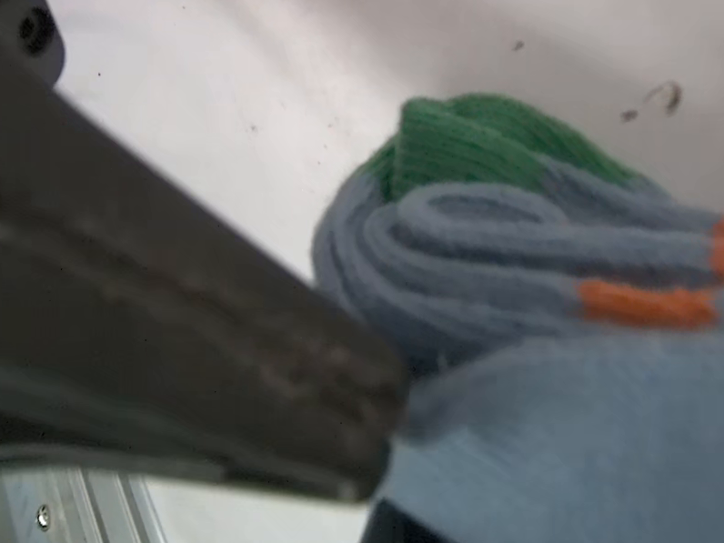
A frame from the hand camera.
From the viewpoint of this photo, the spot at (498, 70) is 106 mm away.
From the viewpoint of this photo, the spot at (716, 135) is 80 mm away.
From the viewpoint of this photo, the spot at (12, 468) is 67 mm away.
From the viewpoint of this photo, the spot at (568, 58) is 96 mm away.
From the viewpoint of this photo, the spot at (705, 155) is 82 mm away.
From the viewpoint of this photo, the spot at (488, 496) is 66 mm away.
